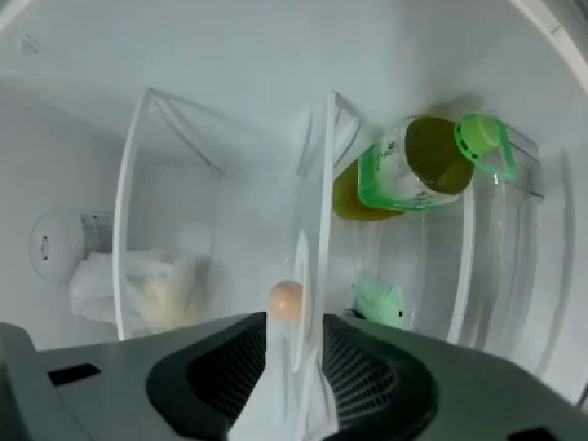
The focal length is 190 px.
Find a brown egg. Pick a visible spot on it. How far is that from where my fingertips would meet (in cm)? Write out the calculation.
Where the fingertips would meet: at (286, 315), depth ≈ 10.7 cm
Brown egg: at (286, 300), depth ≈ 18.7 cm
Ahead = object depth - fingertip depth = 18.7 - 10.7 = 8.0 cm
Right of the fingertips ≈ -0.5 cm
Down from the fingertips ≈ 2.3 cm
Distance = √(ahead² + right² + down²) = √(8.0² + (-0.5)² + 2.3²) = 8.3 cm
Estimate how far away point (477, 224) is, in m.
0.18
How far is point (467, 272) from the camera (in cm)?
17.8
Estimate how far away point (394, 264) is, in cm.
44.3
